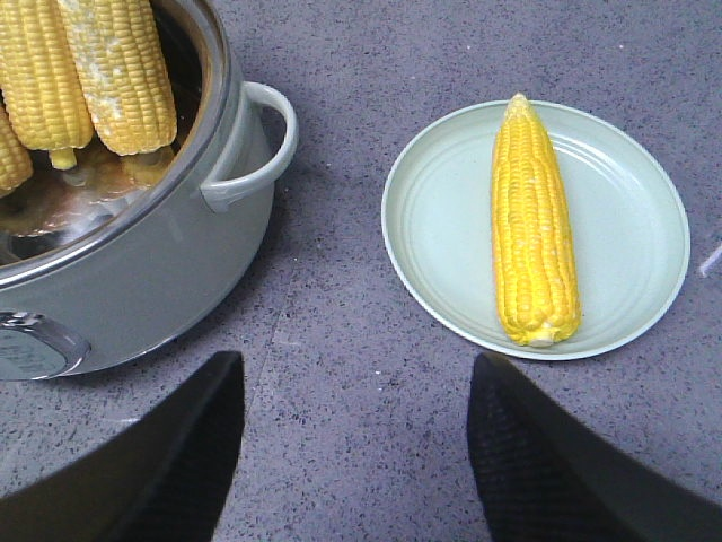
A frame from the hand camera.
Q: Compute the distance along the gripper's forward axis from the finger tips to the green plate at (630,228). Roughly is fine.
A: 26 centimeters
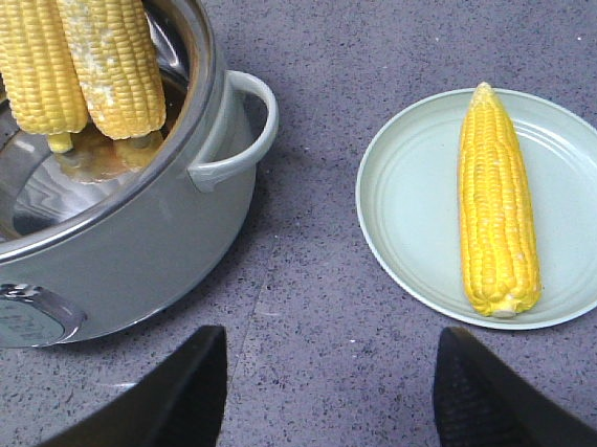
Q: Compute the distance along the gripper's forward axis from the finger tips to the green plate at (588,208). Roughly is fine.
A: 26 centimeters
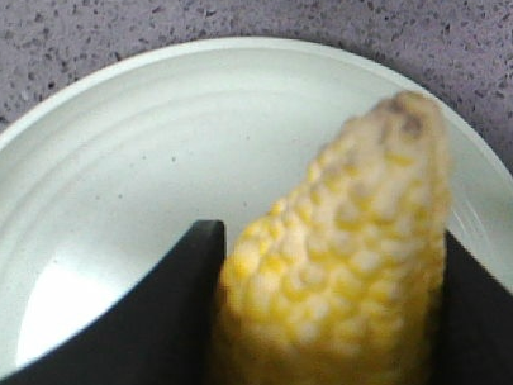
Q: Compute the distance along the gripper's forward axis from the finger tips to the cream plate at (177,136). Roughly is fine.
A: 8 centimeters
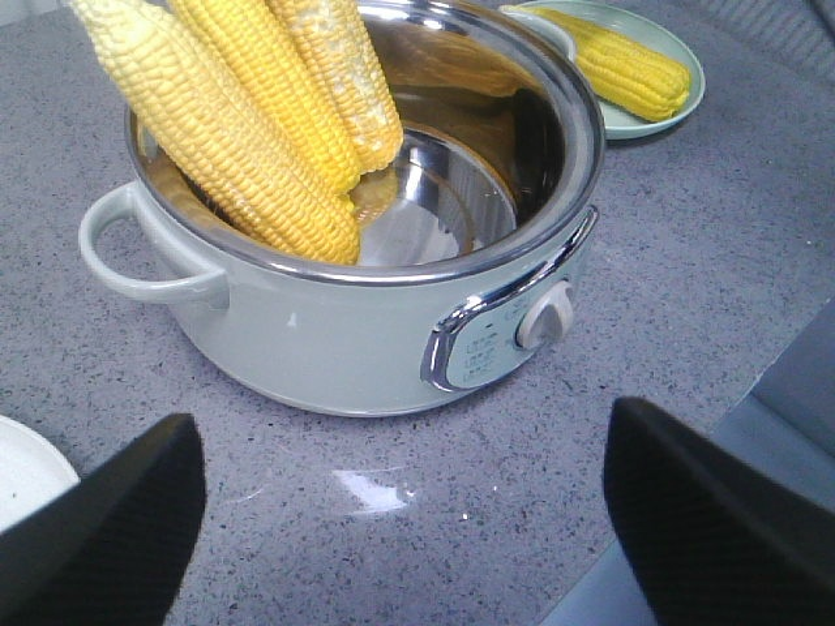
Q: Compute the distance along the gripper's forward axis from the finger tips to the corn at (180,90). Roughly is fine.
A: 19 centimeters
